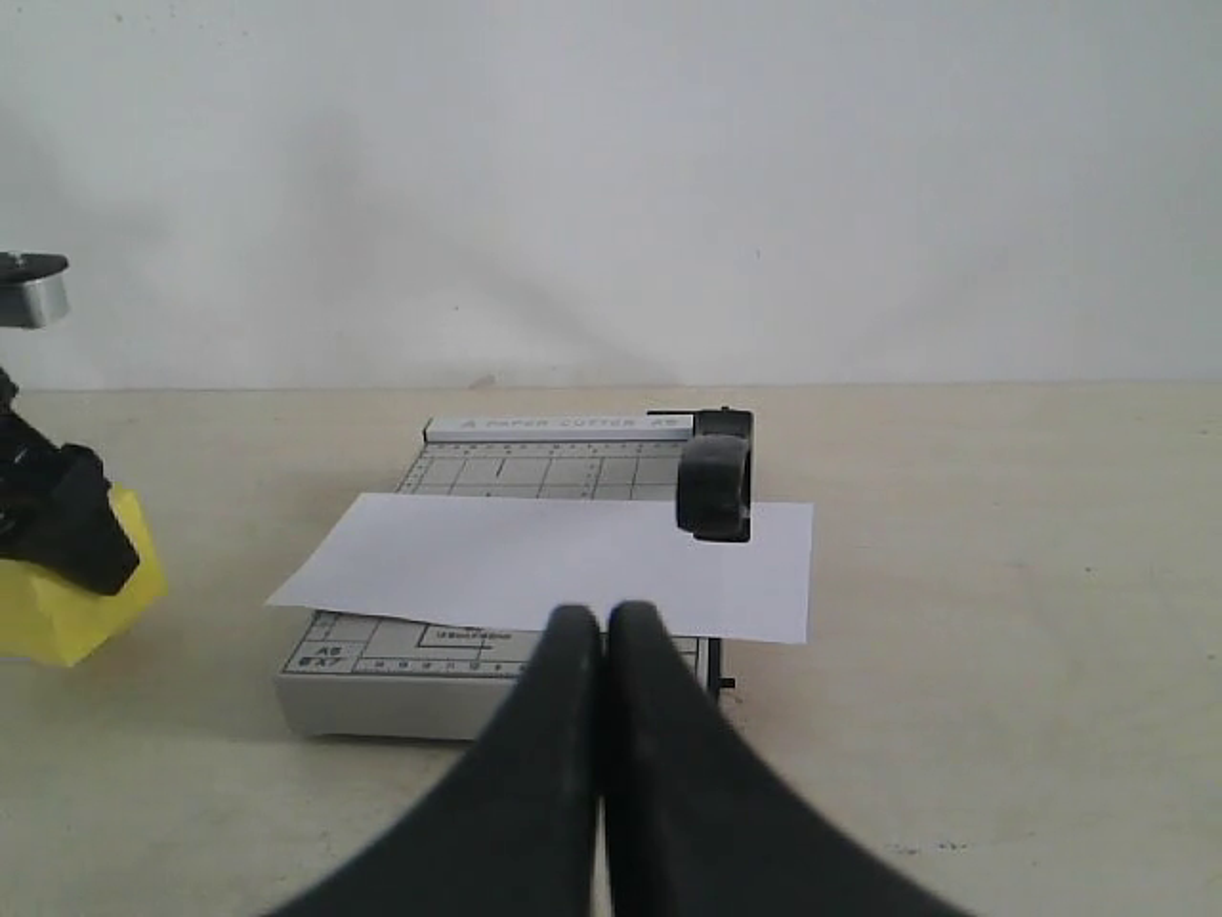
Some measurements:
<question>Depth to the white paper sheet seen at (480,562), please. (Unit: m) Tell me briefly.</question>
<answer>I'd say 0.452 m.</answer>
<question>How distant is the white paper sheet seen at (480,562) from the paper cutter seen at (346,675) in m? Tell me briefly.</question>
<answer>Straight line: 0.086 m.</answer>
